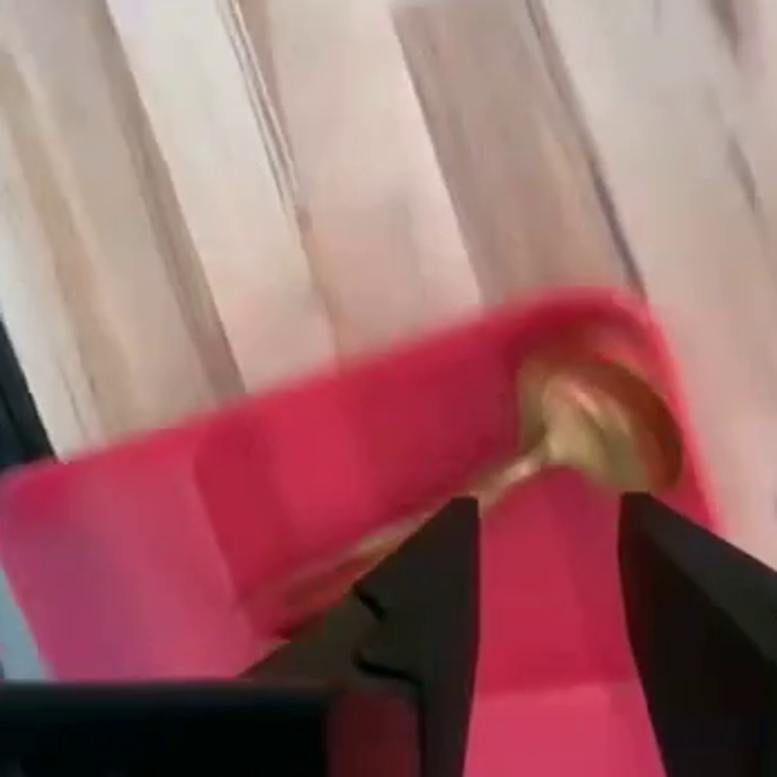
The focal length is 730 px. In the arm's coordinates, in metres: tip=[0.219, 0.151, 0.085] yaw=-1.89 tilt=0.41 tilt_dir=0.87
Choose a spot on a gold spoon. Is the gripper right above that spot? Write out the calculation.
Gold spoon: at (592, 429)
Where the gripper would land: (651, 407)
Gap right in the image ≈ -0.015 m
Gap up in the image ≈ -0.007 m
Image right, in the arm's axes = (cos(yaw), sin(yaw)) = (cos(-1.89), sin(-1.89)) = (-0.314, -0.949)
Image up, in the arm's axes = (-sin(yaw), cos(yaw)) = (0.949, -0.314)
Move = gap right × image right + gap up × image up = -0.015 × (-0.314, -0.949) + (-0.007) × (0.949, -0.314) = (-0.002, 0.016) m
New position = tip + move = (0.219, 0.151) + (-0.002, 0.016) = (0.217, 0.167) m
Length of the move = √((-0.002)² + 0.016²) = 0.016 m
Lined up (within 0.02 m)? 0.016 < 0.02, so yes
